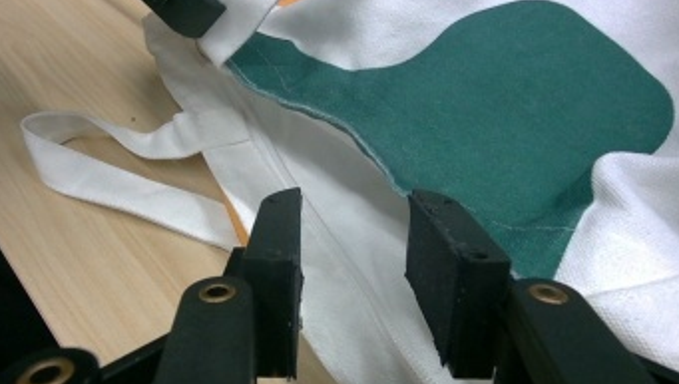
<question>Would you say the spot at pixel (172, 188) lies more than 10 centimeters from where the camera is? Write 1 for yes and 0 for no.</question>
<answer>1</answer>
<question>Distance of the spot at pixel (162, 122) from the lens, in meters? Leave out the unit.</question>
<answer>0.261</answer>
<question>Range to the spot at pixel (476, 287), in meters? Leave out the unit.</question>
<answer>0.075</answer>
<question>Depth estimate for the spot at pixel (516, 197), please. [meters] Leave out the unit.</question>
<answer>0.179</answer>
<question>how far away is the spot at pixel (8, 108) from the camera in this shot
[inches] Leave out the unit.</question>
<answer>10.1</answer>
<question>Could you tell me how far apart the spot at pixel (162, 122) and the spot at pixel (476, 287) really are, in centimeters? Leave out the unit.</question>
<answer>23.6</answer>
